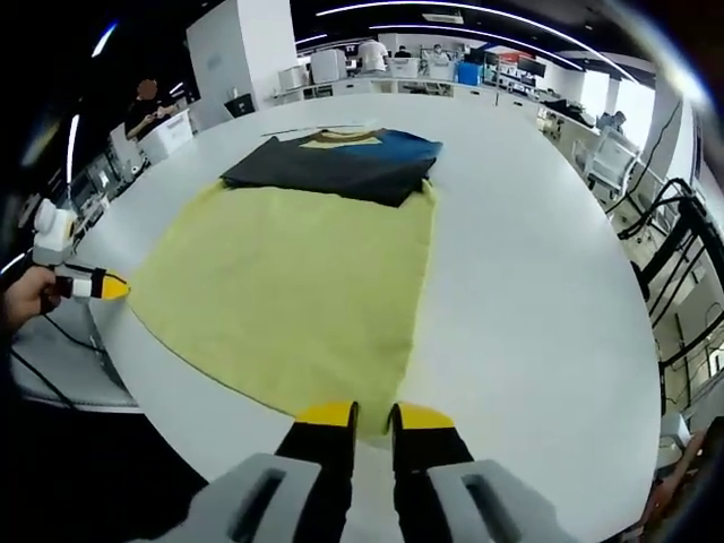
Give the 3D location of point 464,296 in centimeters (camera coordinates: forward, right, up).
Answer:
(15.5, 6.4, -0.4)

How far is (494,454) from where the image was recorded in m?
0.09

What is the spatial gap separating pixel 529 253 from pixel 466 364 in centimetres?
12.3

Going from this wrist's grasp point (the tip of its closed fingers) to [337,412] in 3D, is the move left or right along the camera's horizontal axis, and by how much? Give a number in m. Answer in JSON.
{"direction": "left", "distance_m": 0.026}

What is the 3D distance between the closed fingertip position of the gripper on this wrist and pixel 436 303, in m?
0.06

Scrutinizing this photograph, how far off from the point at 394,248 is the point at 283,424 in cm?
14.8

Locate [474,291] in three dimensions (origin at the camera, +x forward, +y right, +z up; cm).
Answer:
(15.7, 7.2, 0.0)

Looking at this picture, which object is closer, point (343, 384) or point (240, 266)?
point (343, 384)

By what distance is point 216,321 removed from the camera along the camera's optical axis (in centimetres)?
15.7

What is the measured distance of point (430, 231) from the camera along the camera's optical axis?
0.641 feet

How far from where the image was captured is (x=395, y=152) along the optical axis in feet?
0.96

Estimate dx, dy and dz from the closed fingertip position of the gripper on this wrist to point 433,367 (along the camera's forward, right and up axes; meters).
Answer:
(0.001, 0.024, 0.011)

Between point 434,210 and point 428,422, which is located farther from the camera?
point 434,210

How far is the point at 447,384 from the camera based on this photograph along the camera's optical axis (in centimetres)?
12.2

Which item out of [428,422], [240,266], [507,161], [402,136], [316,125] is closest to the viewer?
[428,422]

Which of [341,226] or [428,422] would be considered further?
[341,226]

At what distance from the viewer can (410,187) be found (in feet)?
0.74

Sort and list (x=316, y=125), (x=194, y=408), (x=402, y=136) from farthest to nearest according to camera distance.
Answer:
1. (x=316, y=125)
2. (x=402, y=136)
3. (x=194, y=408)

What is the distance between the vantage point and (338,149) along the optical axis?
0.32 meters

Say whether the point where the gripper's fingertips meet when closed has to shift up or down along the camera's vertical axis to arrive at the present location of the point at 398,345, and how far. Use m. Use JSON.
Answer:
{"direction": "up", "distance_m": 0.023}

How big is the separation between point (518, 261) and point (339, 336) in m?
0.15

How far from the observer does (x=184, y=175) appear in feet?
1.38

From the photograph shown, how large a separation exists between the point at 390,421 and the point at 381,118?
0.58 meters

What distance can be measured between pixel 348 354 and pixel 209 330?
114 mm

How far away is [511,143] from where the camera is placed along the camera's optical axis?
13.99 inches

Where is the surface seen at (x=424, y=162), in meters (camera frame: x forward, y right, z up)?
(0.237, 0.060, 0.146)

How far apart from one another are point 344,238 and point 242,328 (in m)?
0.11
